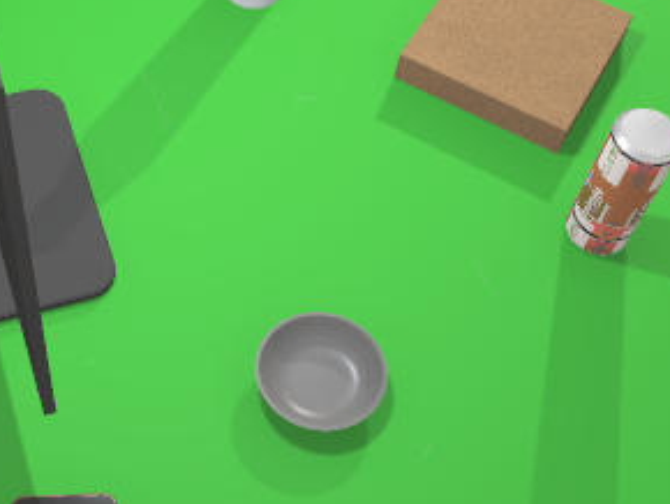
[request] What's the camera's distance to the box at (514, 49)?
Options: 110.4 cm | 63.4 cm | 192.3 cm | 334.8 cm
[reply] 110.4 cm
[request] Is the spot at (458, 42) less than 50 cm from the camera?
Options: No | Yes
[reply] No
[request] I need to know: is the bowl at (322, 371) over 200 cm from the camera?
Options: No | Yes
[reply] No
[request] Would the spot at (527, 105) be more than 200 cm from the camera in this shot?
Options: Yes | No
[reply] No
